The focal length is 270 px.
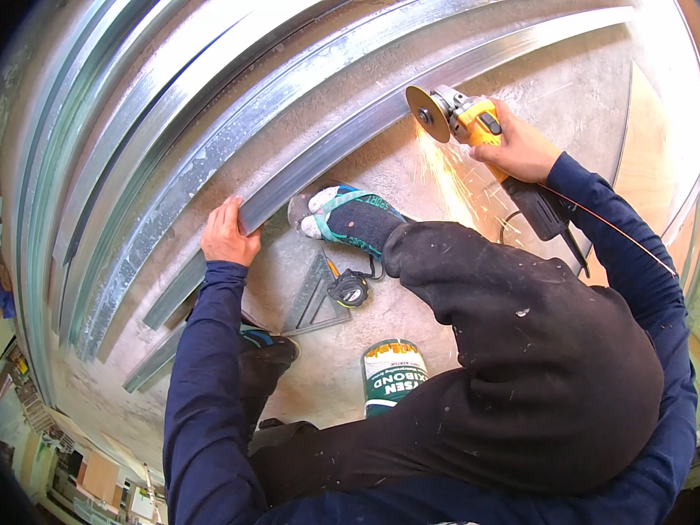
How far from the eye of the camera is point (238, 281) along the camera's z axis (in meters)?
0.421

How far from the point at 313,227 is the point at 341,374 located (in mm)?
459

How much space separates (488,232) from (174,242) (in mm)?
678

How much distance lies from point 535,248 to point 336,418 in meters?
0.823

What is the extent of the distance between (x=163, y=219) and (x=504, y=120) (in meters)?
0.576

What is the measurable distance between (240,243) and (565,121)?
0.735m

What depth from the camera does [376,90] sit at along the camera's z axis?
39.1 cm

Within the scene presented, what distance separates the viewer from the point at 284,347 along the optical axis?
57.4 cm

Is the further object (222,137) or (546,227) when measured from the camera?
(222,137)

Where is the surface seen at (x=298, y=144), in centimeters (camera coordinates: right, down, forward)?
(-9.1, -20.2, 43.2)

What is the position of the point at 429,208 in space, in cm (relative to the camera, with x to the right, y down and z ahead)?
(15.4, -10.6, 50.2)

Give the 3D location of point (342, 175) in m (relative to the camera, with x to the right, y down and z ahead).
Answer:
(-0.015, -0.154, 0.466)

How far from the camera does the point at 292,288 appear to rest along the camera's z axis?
1.885 feet

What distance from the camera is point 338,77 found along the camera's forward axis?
0.377m

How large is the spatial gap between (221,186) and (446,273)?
1.376 ft

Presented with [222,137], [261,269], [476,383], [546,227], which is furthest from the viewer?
[261,269]

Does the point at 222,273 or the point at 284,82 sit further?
the point at 222,273

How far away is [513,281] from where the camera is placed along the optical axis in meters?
0.190

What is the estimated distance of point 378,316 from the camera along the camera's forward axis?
2.058 ft

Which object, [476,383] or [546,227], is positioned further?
[546,227]

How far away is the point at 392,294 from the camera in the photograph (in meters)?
0.602

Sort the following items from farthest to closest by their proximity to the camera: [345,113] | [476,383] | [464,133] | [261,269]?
1. [261,269]
2. [345,113]
3. [464,133]
4. [476,383]

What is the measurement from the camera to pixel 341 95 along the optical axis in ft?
1.296
